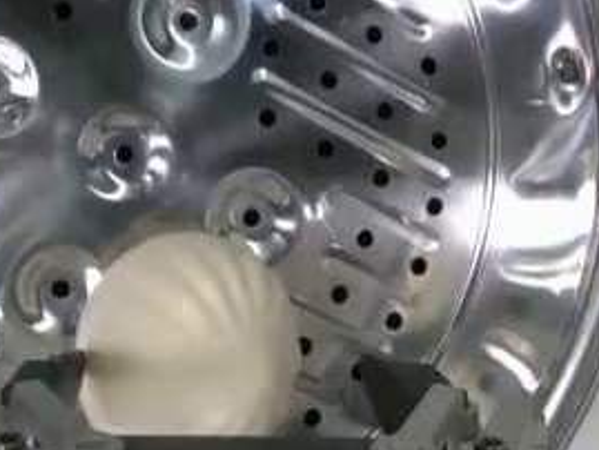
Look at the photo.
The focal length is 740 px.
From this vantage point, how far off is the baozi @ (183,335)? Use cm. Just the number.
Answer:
23.2
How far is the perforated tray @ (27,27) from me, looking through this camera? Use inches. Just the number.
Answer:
9.3
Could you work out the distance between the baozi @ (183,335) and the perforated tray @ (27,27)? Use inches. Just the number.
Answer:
4.5
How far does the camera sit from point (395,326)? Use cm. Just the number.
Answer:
29.3
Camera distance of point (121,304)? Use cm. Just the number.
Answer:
23.4
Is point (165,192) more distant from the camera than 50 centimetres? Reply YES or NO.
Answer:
NO.
